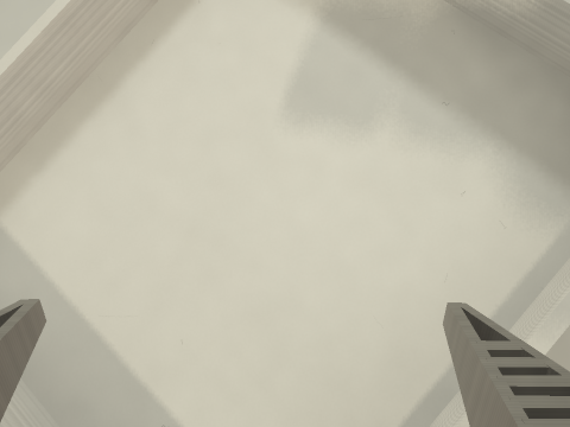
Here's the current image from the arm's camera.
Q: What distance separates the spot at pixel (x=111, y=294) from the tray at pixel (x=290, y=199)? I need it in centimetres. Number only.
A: 7.7
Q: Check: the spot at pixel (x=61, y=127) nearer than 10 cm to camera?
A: No
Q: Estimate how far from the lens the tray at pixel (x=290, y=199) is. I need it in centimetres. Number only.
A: 18.2
